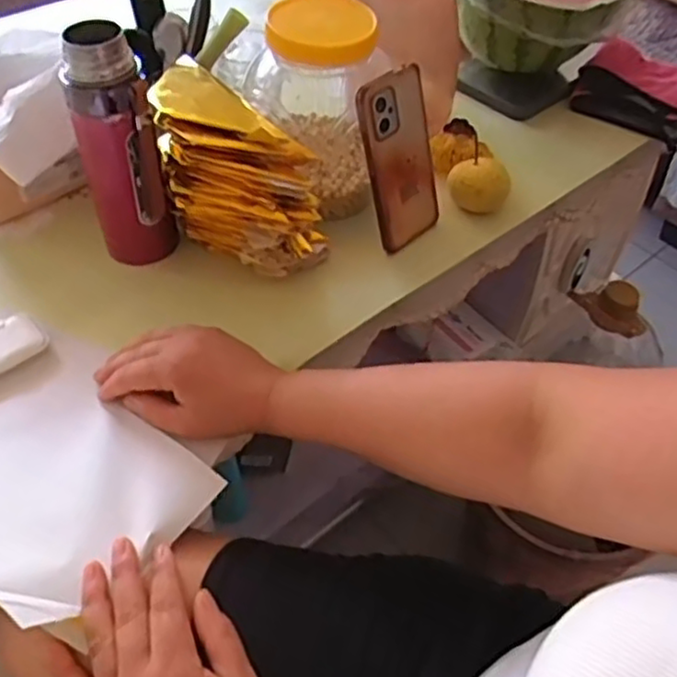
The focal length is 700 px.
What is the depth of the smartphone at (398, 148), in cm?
64.3
